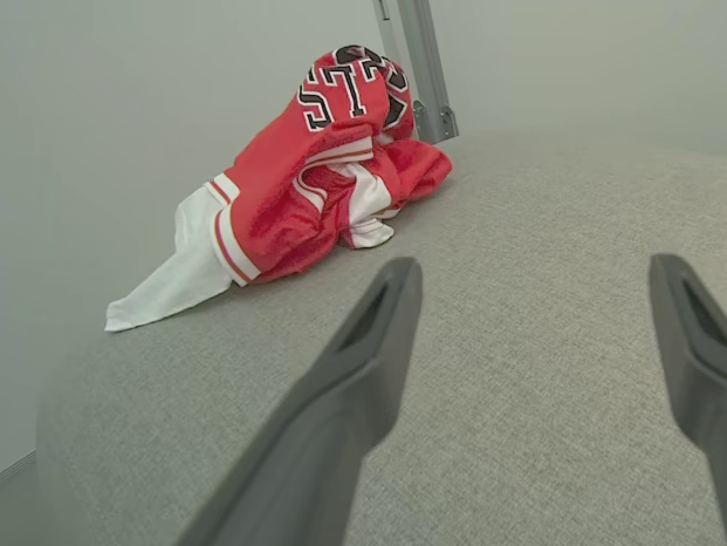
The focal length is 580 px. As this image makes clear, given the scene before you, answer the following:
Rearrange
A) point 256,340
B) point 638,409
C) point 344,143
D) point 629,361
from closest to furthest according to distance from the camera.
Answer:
point 638,409 → point 629,361 → point 256,340 → point 344,143

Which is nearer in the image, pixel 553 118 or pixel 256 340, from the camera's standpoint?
pixel 256 340

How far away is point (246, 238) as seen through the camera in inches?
16.42

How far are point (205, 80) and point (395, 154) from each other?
16.97 inches

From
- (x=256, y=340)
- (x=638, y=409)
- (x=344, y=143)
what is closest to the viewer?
(x=638, y=409)

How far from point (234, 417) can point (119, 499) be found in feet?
0.234

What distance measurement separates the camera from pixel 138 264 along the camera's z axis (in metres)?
0.869

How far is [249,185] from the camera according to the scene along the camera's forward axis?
44.8 cm

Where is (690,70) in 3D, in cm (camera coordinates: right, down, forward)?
(43.0, -27.0, 68.0)

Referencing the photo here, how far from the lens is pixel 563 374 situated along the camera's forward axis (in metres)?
0.280

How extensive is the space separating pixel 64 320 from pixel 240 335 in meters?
0.519

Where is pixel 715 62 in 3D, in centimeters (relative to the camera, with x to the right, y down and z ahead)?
(44.7, -27.1, 64.5)

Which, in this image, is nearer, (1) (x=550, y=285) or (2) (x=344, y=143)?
(1) (x=550, y=285)

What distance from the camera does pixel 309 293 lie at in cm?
42.4

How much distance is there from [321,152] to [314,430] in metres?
0.377

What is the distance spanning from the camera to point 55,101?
0.758 meters

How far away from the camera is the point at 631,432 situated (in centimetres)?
24.0

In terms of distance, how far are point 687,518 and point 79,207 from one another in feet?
2.564

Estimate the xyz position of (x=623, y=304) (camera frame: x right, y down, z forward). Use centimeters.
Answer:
(14.5, 1.9, 30.5)

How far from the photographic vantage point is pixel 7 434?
0.857m

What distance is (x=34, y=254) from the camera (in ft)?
2.632

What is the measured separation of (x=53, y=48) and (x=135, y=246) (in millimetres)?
258

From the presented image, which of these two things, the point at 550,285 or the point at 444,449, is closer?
the point at 444,449
